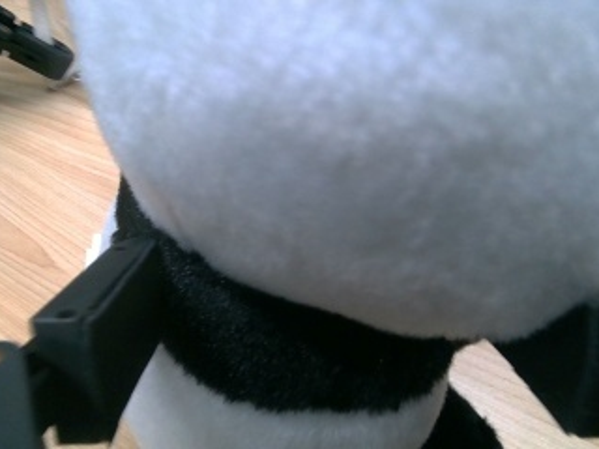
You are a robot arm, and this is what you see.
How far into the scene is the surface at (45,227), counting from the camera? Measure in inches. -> 9.0 in
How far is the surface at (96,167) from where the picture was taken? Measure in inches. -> 10.6 in
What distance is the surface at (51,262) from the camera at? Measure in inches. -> 8.4 in
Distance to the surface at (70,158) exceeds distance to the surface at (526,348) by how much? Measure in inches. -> 7.5 in
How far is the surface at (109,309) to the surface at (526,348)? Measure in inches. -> 3.1 in
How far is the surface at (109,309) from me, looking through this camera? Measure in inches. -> 2.6 in
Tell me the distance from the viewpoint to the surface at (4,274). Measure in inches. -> 8.0 in
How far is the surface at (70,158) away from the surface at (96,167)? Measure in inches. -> 0.9 in
